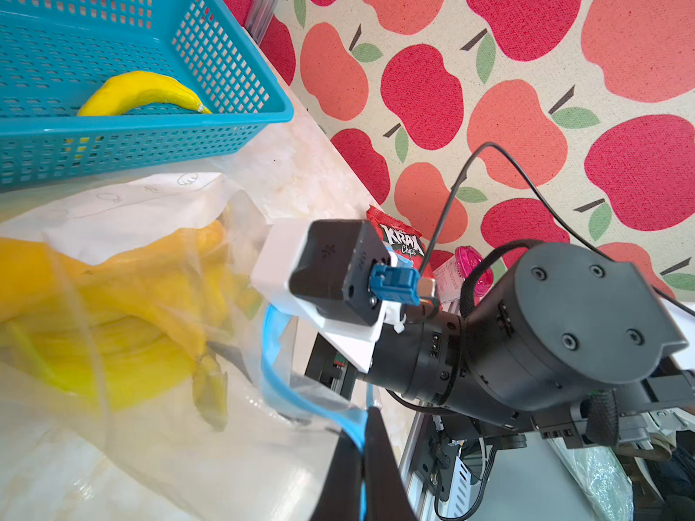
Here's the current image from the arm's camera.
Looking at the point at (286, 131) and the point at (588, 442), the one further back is the point at (286, 131).
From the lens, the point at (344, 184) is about 58.9 cm away.
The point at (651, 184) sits 45.1 cm from the camera.
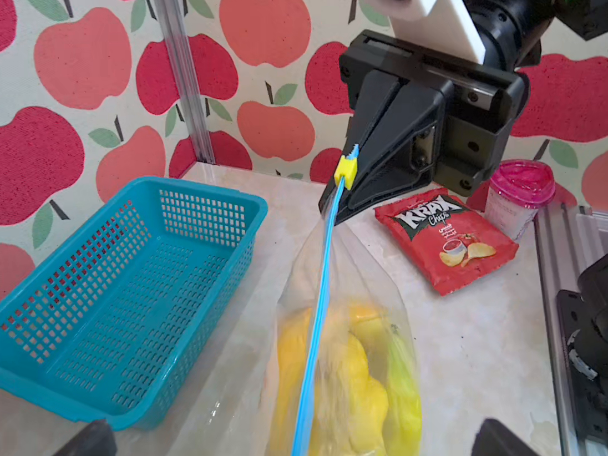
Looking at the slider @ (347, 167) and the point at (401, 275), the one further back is the point at (401, 275).
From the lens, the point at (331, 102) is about 74.0 cm away.
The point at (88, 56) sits 61.2 cm from the camera.
